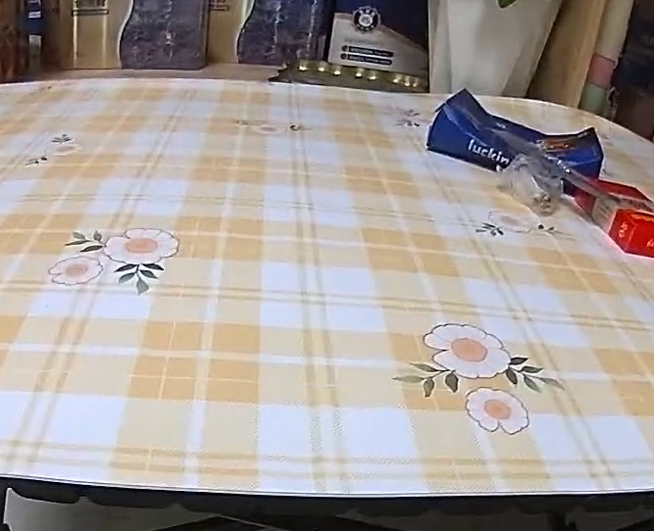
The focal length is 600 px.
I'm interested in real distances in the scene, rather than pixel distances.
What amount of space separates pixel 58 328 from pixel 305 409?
0.11 metres

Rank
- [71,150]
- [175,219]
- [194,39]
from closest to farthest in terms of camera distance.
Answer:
[175,219] → [71,150] → [194,39]

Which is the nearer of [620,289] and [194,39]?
[620,289]

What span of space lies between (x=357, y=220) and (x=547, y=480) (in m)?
0.20

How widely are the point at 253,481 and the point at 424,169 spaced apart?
0.33 metres

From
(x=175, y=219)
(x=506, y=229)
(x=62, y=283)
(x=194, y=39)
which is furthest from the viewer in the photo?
(x=194, y=39)

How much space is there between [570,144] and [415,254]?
0.28 metres

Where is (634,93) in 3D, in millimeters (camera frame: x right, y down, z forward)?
(449, -276, 797)

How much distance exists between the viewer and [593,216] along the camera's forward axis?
1.423 feet

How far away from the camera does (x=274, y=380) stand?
228 mm

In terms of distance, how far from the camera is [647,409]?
243 millimetres

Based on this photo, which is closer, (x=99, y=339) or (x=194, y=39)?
(x=99, y=339)

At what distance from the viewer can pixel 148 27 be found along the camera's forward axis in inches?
31.13

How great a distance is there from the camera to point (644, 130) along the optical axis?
2.655 feet

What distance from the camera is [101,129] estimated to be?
472mm

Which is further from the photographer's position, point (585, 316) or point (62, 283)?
point (585, 316)

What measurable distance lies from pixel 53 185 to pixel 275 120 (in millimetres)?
222

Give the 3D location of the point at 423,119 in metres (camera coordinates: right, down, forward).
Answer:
(0.096, -0.151, 0.600)

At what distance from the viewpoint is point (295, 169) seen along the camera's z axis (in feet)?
1.40

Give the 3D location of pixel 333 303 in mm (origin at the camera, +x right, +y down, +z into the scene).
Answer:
(3, 17, 280)

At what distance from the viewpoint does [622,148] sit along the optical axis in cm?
68.2

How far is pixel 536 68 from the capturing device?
74.6cm

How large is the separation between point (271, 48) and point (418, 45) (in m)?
0.24
